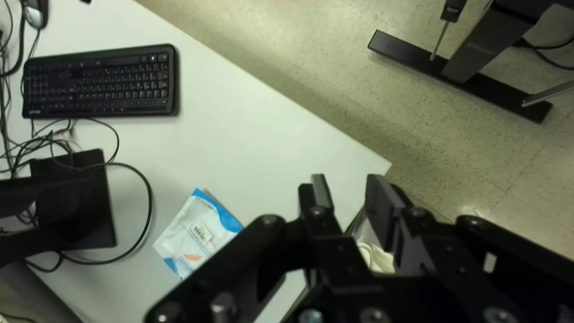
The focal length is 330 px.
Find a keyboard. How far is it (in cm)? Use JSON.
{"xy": [101, 83], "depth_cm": 77.9}
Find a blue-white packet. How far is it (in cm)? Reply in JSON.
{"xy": [197, 233], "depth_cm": 72.6}
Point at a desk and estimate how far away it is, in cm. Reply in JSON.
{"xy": [251, 134], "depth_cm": 68.3}
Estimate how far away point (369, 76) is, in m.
1.334
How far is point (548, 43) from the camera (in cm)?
114.1
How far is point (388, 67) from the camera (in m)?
1.309
